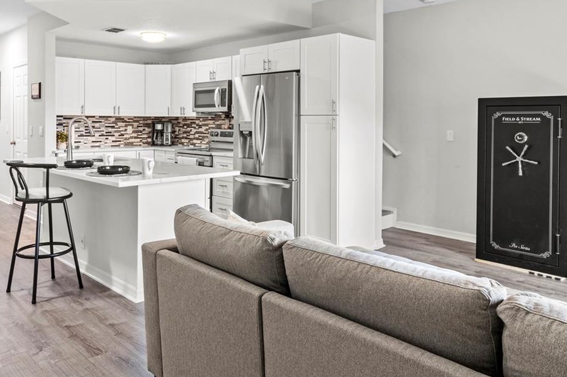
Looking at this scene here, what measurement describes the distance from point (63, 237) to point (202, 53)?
375 cm

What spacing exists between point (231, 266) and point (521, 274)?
133 inches

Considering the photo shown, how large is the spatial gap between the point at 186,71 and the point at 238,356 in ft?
18.7

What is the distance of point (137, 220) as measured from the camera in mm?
3459

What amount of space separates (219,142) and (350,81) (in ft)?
7.44

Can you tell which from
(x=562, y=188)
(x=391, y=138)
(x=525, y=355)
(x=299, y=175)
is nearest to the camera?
(x=525, y=355)

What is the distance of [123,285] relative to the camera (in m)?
3.60

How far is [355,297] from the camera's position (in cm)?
149

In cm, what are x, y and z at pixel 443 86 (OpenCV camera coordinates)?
(168, -109, 569)

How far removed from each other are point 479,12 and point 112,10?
3.57 metres

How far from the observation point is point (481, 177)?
4741mm

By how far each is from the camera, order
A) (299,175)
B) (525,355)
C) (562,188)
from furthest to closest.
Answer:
(299,175), (562,188), (525,355)

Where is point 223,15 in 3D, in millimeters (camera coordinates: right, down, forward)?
(-578, -1637, 4838)

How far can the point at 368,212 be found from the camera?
5326 mm

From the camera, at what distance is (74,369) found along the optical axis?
2.51 meters

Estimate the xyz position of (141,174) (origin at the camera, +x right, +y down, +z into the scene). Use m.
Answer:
(-1.05, -0.10, 3.76)

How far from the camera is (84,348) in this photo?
2.73 metres

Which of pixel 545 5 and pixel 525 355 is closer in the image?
pixel 525 355

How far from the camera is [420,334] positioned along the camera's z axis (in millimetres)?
1358

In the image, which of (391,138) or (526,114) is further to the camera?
(391,138)

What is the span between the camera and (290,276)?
5.53 ft

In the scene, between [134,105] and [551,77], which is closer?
[551,77]

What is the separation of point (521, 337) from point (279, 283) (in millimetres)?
762
